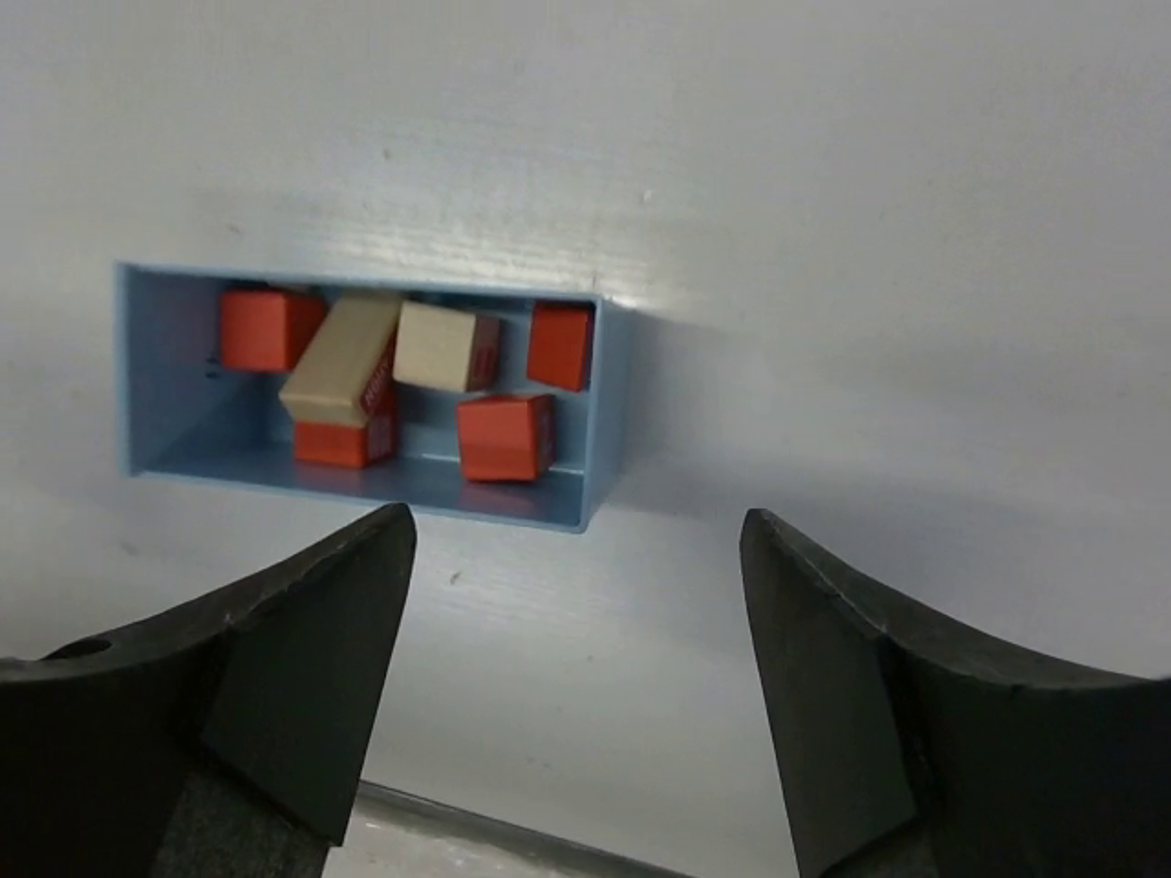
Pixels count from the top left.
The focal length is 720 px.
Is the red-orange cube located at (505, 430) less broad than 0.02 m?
no
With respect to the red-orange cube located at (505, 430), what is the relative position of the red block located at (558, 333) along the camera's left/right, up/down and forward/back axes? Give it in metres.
right 0.019 m, up 0.036 m, forward 0.004 m
